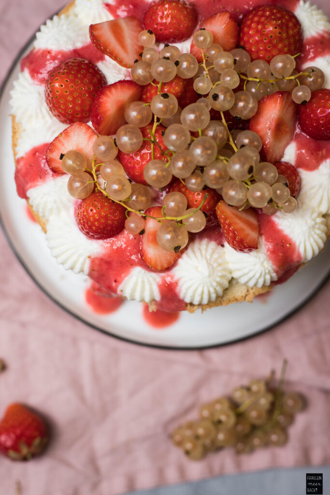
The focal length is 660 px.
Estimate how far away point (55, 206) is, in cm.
33.8
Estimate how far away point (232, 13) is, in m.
0.340
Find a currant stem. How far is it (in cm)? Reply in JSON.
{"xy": [137, 211], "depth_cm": 32.5}
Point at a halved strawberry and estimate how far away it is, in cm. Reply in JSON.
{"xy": [275, 124], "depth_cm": 32.0}
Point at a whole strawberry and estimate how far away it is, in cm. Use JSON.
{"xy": [73, 90], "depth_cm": 32.5}
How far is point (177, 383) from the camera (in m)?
0.416
